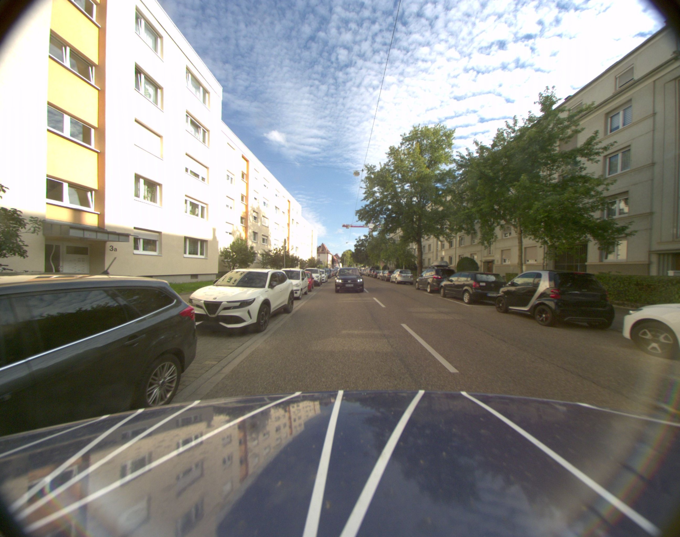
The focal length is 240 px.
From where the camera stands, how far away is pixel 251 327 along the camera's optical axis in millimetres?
5377

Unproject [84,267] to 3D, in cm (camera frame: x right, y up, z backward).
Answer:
(-1144, 17, -1063)

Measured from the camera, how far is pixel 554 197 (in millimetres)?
10787

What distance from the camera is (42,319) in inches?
68.9

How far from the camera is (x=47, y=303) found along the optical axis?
6.12 ft

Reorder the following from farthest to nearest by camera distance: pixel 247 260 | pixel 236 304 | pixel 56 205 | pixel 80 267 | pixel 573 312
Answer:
pixel 247 260, pixel 80 267, pixel 56 205, pixel 573 312, pixel 236 304

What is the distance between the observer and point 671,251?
13364 mm

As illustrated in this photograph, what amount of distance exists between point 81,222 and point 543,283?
1716 cm

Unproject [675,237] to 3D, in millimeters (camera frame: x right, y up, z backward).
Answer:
(19102, 1910, -13666)

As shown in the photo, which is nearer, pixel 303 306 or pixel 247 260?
pixel 303 306

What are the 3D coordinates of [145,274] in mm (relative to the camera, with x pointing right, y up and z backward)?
(-10525, -177, -12808)

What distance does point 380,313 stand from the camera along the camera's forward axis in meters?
8.47

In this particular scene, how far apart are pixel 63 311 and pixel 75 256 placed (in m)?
13.4

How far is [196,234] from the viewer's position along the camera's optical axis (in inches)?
658

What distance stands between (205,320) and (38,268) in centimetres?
870

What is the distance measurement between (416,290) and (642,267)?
13.6m

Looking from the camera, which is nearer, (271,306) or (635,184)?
(271,306)

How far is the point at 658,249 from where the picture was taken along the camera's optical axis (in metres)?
14.2

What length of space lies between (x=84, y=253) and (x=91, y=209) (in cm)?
201

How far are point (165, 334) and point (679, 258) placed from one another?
2402cm

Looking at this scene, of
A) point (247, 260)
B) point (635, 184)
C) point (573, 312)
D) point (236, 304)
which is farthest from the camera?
point (247, 260)

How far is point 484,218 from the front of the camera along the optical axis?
607 inches

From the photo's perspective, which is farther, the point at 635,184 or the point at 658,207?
the point at 635,184
